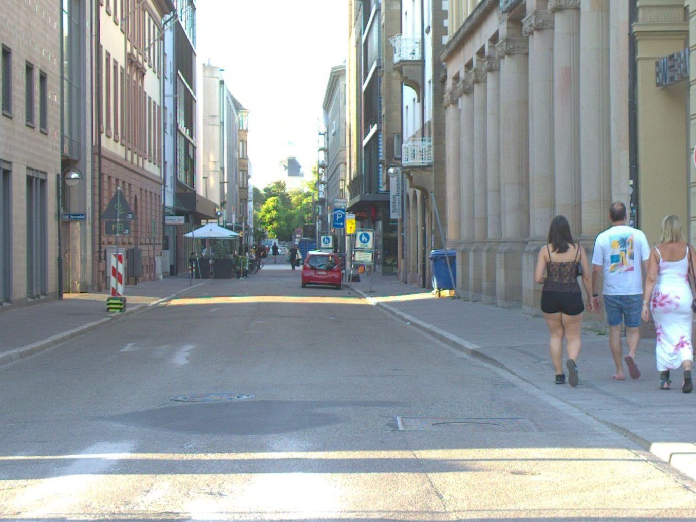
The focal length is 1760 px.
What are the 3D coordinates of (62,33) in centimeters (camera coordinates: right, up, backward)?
(-769, 610, -4743)

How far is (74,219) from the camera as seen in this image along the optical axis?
161 ft

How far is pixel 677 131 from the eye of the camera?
24.7 meters

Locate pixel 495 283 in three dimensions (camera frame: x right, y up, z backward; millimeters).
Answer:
(3811, -588, -45336)

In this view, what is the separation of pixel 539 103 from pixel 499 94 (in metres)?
6.79

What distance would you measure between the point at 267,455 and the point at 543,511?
2.91 meters

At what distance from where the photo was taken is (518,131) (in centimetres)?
3952

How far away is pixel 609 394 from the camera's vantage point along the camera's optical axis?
55.3ft

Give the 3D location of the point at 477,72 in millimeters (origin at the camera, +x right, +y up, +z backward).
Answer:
(3612, 5210, -48952)

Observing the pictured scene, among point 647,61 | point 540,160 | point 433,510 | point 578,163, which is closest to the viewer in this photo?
point 433,510

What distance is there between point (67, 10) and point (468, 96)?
12.1m

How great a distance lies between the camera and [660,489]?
10.4m

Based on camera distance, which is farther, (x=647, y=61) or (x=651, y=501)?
(x=647, y=61)

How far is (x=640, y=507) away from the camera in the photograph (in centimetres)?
974

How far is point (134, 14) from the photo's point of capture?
6708cm

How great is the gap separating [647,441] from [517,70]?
27273 millimetres

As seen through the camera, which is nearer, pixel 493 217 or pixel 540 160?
pixel 540 160

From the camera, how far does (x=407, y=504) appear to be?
9.75 m

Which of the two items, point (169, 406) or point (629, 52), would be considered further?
point (629, 52)

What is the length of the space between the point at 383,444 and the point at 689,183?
42.8ft

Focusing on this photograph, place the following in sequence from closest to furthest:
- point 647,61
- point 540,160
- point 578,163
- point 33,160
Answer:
point 647,61 < point 578,163 < point 540,160 < point 33,160

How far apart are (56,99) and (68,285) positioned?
5.43 metres

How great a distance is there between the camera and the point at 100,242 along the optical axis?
56.2m
